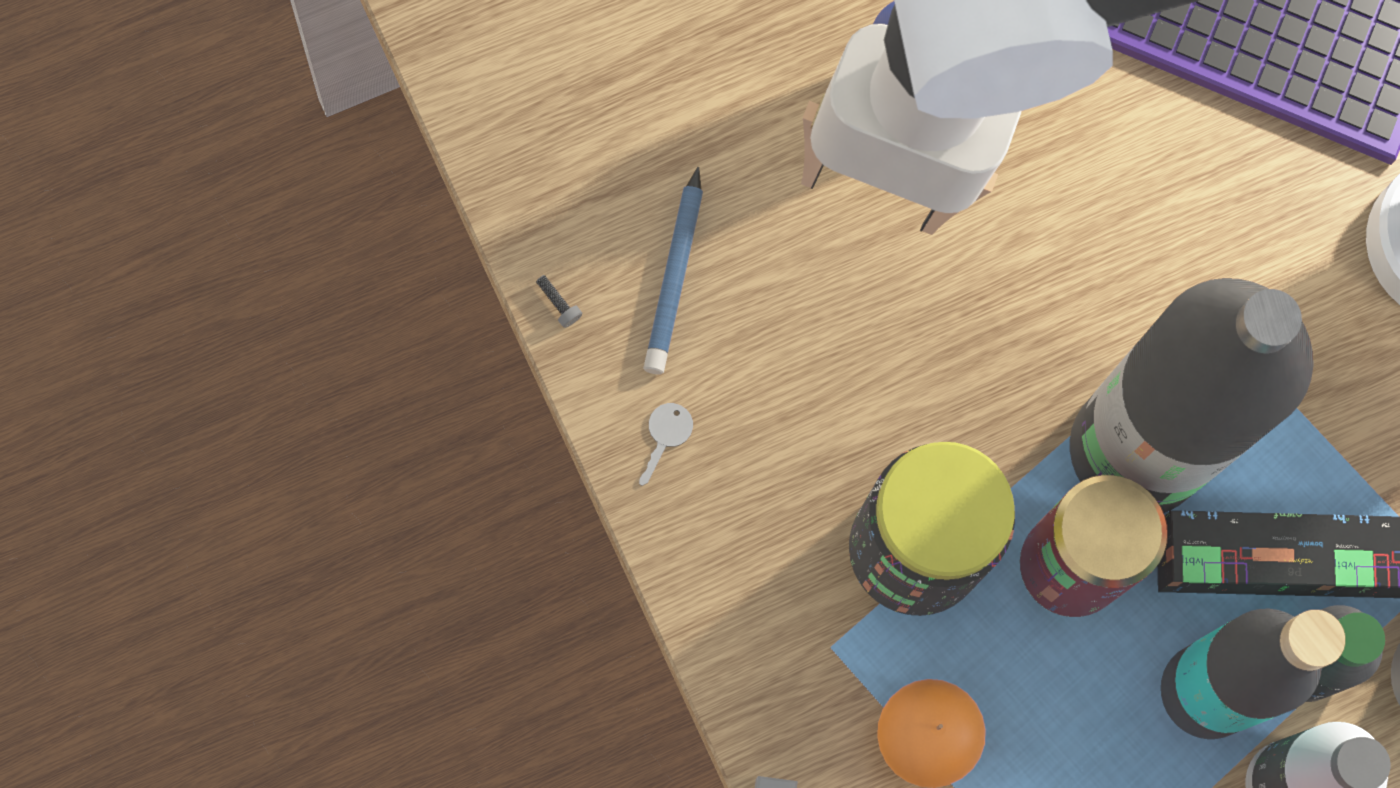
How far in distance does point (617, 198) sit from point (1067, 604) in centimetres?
38.5

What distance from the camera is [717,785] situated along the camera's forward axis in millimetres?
2302

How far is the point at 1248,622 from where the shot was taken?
4.551 ft

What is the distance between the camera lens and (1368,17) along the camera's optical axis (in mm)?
1630

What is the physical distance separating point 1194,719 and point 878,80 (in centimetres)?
54.3

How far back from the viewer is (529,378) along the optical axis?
93.90 inches

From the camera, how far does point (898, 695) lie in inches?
58.25

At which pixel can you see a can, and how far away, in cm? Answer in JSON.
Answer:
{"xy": [1093, 546], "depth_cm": 142.5}

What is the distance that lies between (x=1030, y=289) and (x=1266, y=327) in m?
0.34

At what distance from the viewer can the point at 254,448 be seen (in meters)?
2.36

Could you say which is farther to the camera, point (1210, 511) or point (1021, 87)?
point (1210, 511)

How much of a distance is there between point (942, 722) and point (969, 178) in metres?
0.43

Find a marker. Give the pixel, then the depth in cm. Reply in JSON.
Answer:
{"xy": [674, 276], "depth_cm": 156.6}

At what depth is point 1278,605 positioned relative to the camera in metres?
1.55

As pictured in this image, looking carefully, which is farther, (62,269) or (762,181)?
(62,269)

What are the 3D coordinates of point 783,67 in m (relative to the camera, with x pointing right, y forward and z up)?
(0.055, 1.617, 0.213)

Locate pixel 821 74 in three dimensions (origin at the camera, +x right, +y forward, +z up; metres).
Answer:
(0.079, 1.617, 0.209)

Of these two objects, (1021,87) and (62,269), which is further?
(62,269)

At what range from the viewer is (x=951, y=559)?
140.6 centimetres
